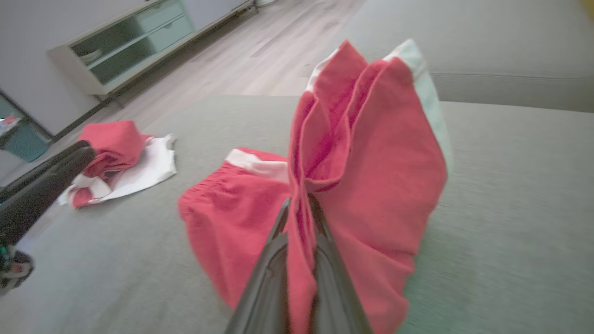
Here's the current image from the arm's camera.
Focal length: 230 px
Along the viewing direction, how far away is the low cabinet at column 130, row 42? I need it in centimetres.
Roughly 170.2 cm
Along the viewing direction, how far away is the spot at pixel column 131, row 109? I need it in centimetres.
Roughly 169.8 cm
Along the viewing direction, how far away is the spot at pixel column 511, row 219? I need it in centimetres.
Roughly 16.7 cm
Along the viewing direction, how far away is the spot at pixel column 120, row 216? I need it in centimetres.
Roughly 30.7 cm
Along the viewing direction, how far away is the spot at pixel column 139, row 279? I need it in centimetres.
Roughly 23.5 cm
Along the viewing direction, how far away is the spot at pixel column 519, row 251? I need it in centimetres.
Roughly 15.2 cm
